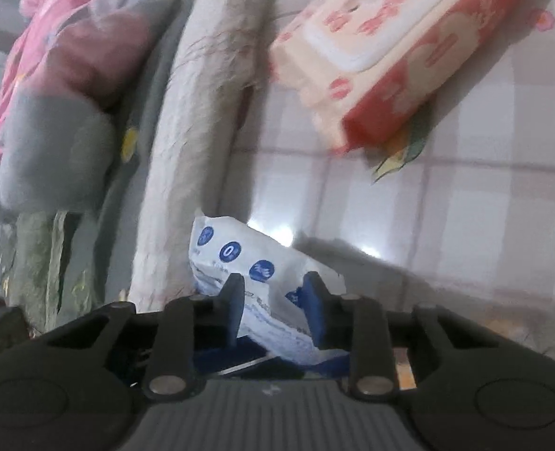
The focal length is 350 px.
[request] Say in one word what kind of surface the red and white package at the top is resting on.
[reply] Tiles
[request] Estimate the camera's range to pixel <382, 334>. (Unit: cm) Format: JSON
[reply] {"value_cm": 7.6}
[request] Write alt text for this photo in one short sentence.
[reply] A black robotic gripper reaches for a small spotted packet on a tiled floor beside some fabric.
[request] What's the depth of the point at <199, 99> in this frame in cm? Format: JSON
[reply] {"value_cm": 29.1}
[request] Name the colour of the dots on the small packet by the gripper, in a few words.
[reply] Dark blue
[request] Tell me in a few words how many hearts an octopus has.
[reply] Three hearts
